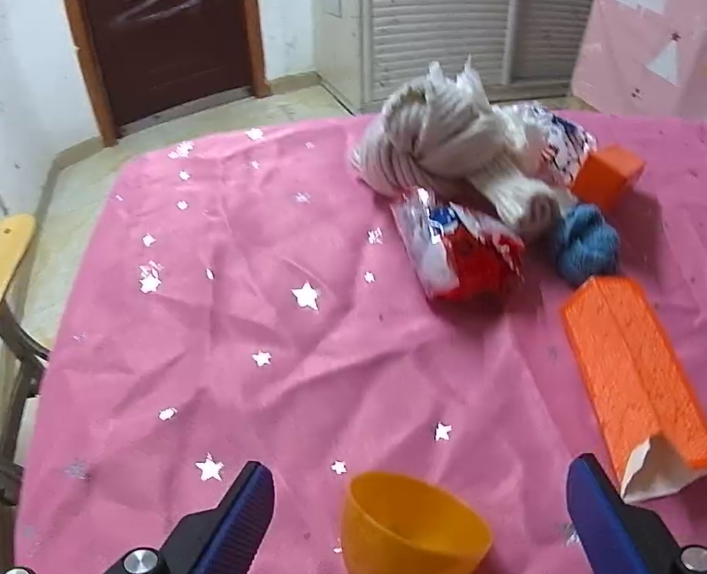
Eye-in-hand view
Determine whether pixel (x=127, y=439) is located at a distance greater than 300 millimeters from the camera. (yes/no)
no

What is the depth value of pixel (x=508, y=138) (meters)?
0.224 meters

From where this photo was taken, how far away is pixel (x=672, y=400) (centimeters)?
13.2 centimeters

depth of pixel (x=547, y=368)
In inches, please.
6.8 inches

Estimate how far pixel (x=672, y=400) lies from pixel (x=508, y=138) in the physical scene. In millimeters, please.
151 millimeters

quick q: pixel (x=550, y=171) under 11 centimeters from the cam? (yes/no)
no

